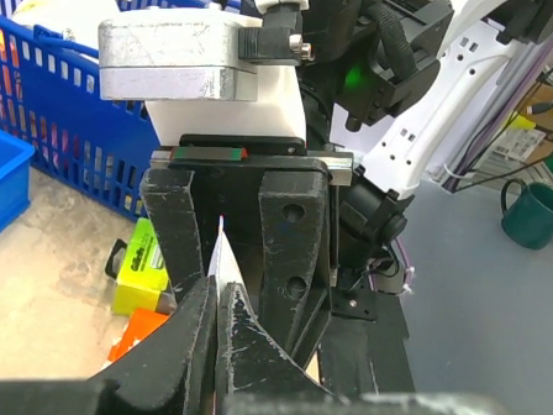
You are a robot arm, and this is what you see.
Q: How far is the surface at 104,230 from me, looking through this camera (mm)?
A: The surface at 104,230 sits about 570 millimeters away.
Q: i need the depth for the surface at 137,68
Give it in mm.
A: Roughly 137 millimeters.
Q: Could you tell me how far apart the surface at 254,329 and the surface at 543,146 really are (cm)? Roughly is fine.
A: 105 centimeters or so.
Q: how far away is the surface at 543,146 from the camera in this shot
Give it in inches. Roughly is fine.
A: It's roughly 39 inches from the lens.
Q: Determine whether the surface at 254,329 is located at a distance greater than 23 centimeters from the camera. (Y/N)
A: N.
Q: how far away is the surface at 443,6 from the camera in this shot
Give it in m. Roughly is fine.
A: Its depth is about 0.30 meters.
